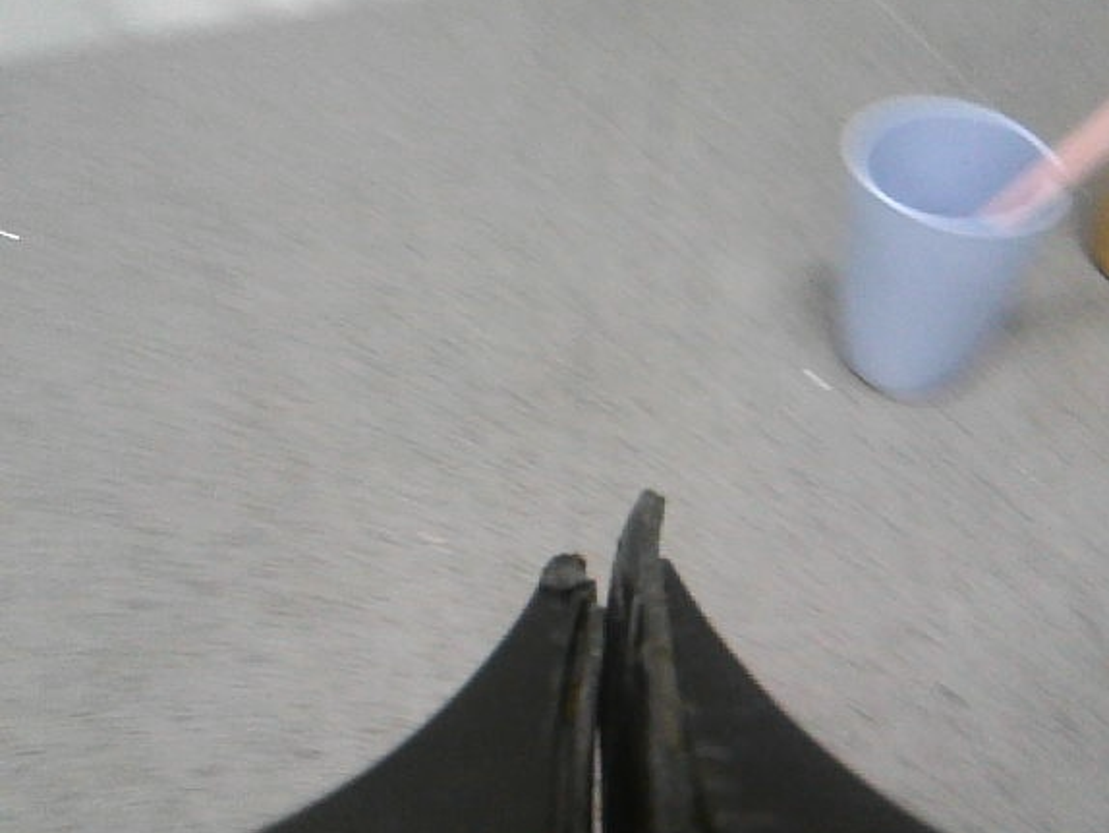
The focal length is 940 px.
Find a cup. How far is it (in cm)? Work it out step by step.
Location: (934, 269)
Opposite edges: (955, 99), (955, 375)
Size in pixels = 375 - 99 = 276 px
Real size ≈ 11.4 cm
Depth = focal length × real size / size in pixels = 940 × 11.4 / 276 = 38.8 cm
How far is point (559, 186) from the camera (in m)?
0.54
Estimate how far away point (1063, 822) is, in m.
0.31
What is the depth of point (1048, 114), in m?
0.58
